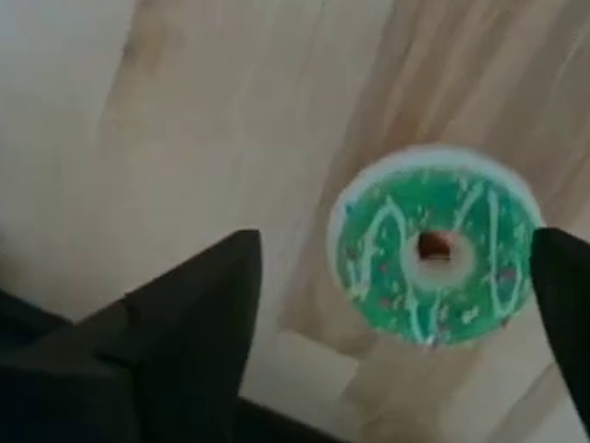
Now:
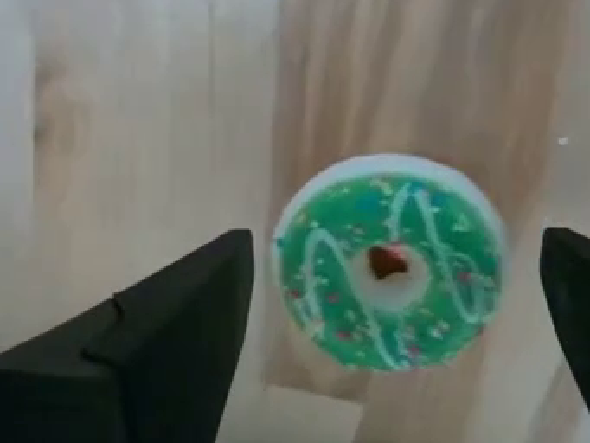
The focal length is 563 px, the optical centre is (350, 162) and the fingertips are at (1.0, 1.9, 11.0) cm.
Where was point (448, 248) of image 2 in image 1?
[502, 247]
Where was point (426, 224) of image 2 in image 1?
[491, 222]
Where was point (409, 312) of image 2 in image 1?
[446, 294]
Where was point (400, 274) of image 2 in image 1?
[442, 259]
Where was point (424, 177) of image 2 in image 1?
[497, 180]
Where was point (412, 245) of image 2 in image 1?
[469, 237]
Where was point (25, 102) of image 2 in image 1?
[122, 20]
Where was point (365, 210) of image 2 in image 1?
[440, 198]
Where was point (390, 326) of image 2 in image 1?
[426, 302]
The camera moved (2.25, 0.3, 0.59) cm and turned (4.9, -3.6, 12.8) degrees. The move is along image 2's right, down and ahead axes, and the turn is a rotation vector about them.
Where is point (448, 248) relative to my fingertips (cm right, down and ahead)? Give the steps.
In image 1: (502, 247)
Lens distortion: small
Without the rotation = (502, 247) rotated by (-4.9, 3.6, -12.8) degrees = (564, 258)
Parallax in x = 564 - 448 = 116 px
Pixels from centre = 564 - 350 = 214 px
Depth = (focal length * move right - pixels from centre * move ahead) / parallax = (563 * 2.25 - 214 * 0.59) / 116 = (1266.75 - 126.26) / 116 = 1140.49 / 116 = 9.8 cm
Right of the camera = (x - centre x) * depth / focal length = (448 - 350) * 9.8 / 563 = 1.7 cm
Down from the camera = (y - centre y) * depth / focal length = (248 - 162) * 9.8 / 563 = 1.5 cm
Offset = (right, down, depth) - fingertips = (1.7, 1.5, 9.8) - (1.0, 1.9, 11.0) = (0.7, -0.4, -1.2) cm
Would the fingertips close on that exact spot? yes
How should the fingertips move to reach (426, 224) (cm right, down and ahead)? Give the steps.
In image 1: (491, 222)
Lens distortion: small
Without the rotation = (491, 222) rotated by (-4.9, 3.6, -12.8) degrees = (546, 235)
Parallax in x = 546 - 426 = 120 px
Pixels from centre = 546 - 350 = 196 px
Depth = (focal length * move right - pixels from centre * move ahead) / parallax = (563 * 2.25 - 196 * 0.59) / 120 = (1266.75 - 115.64) / 120 = 1151.11 / 120 = 9.6 cm
Right of the camera = (x - centre x) * depth / focal length = (426 - 350) * 9.6 / 563 = 1.3 cm
Down from the camera = (y - centre y) * depth / focal length = (224 - 162) * 9.6 / 563 = 1.1 cm
Offset = (right, down, depth) - fingertips = (1.3, 1.1, 9.6) - (1.0, 1.9, 11.0) = (0.3, -0.8, -1.4) cm
Would the fingertips close on that exact spot? maybe
